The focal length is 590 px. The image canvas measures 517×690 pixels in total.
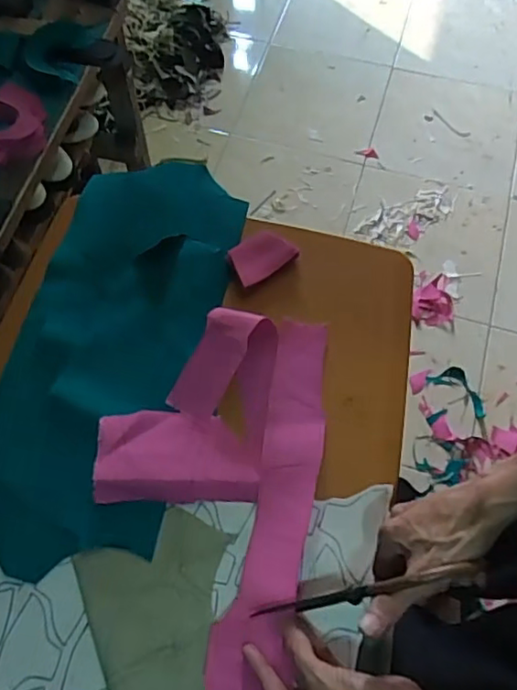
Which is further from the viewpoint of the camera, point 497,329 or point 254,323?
point 497,329

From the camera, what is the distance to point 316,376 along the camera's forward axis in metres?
0.675

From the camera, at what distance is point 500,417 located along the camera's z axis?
1.400 metres

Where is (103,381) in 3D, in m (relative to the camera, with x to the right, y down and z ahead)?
(-0.173, 0.040, 0.656)

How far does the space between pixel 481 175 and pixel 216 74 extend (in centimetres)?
85.4

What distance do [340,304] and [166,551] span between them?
33.5 centimetres

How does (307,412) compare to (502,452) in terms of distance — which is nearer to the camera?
(307,412)

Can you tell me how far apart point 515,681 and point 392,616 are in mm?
230

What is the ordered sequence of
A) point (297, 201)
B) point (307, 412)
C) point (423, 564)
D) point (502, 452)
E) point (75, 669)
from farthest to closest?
point (297, 201), point (502, 452), point (307, 412), point (75, 669), point (423, 564)

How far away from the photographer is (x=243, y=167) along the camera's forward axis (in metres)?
1.664

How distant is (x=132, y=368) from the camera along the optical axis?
66.2 cm

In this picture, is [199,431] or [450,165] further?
[450,165]

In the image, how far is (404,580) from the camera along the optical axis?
18.48 inches

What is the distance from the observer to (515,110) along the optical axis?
1712 mm

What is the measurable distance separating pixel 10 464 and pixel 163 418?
0.174 meters

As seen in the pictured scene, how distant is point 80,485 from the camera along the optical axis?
24.55 inches

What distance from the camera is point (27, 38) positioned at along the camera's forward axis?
1.004 m

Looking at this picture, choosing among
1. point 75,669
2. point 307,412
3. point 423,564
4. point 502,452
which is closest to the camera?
point 423,564

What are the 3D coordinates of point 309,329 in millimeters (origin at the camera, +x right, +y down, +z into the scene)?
(59, -19, 696)

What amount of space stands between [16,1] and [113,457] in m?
0.980

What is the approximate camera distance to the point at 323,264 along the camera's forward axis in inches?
28.34

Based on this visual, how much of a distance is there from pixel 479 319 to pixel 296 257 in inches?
36.04

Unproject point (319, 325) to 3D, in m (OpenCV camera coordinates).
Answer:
(0.071, -0.024, 0.700)
